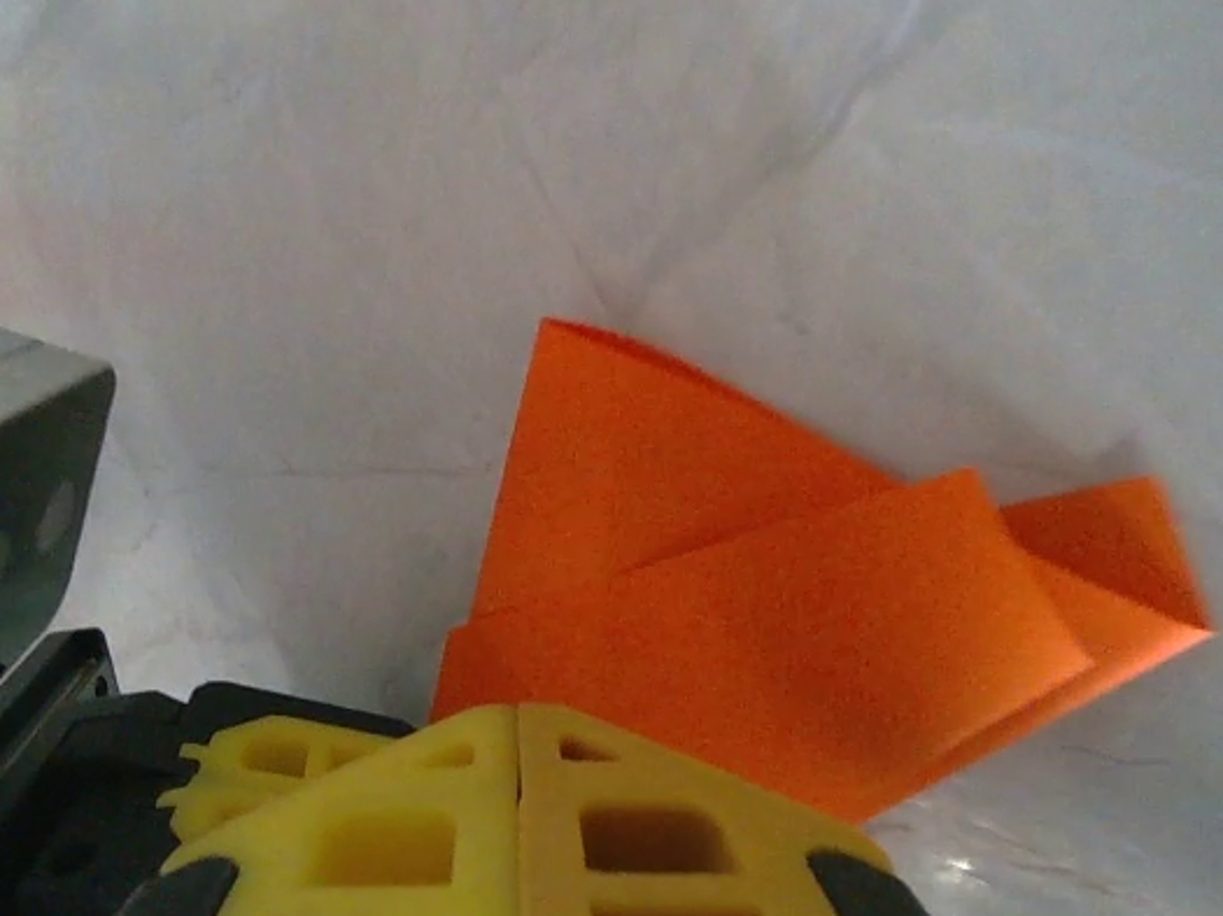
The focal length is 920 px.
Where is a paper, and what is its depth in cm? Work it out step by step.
Location: (709, 579)
Endpoints: (494, 516), (1115, 685)
Size in the image = √((1115 − 494)² + (685 − 516)²) = 644 px
Physical size ≈ 8.4 cm
Depth = focal length × physical size / size in the image = 920 × 8.4 / 644 = 12.0 cm
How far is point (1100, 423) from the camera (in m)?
0.088
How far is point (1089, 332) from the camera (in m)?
0.087
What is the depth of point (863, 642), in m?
0.100
